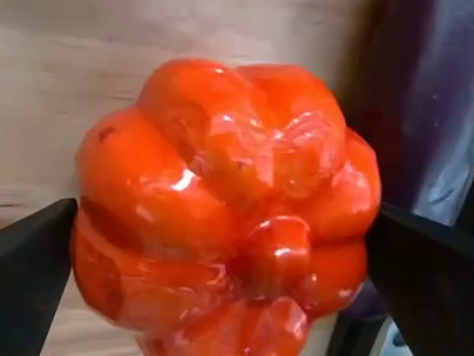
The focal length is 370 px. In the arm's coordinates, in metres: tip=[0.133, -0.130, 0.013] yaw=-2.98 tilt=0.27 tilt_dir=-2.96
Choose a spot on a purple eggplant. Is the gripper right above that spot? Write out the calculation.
Purple eggplant: pixel (455, 79)
Where the gripper would land: (222, 213)
Gap right in the image ≈ 0.073 m
Gap up in the image ≈ 0.037 m
Image right, in the arm's axes = (cos(yaw), sin(yaw)) = (cos(-2.98), sin(-2.98)) = (-0.987, -0.161)
Image up, in the arm's axes = (-sin(yaw), cos(yaw)) = (0.161, -0.987)
Move = gap right × image right + gap up × image up = 0.073 × (-0.987, -0.161) + 0.037 × (0.161, -0.987) = (-0.066, -0.048) m
Goal = tip + move = (0.133, -0.130) + (-0.066, -0.048) = (0.067, -0.178) m
Length of the move = √((-0.066)² + (-0.048)²) = 0.082 m
Lined up (within 0.02 m)? 0.082 ≥ 0.02, so no
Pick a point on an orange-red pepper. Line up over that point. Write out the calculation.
Orange-red pepper: pixel (226, 207)
Where the gripper would land: (222, 213)
Gap right in the image ≈ -0.010 m
Gap up in the image ≈ 0.019 m
Image right, in the arm's axes = (cos(yaw), sin(yaw)) = (cos(-2.98), sin(-2.98)) = (-0.987, -0.161)
Image up, in the arm's axes = (-sin(yaw), cos(yaw)) = (0.161, -0.987)
Move = gap right × image right + gap up × image up = -0.010 × (-0.987, -0.161) + 0.019 × (0.161, -0.987) = (0.013, -0.017) m
Goal = tip + move = (0.133, -0.130) + (0.013, -0.017) = (0.146, -0.147) m
Length of the move = √(0.013² + (-0.017)²) = 0.021 m
Lined up before moving (within 0.02 m)? 0.021 ≥ 0.02, so no
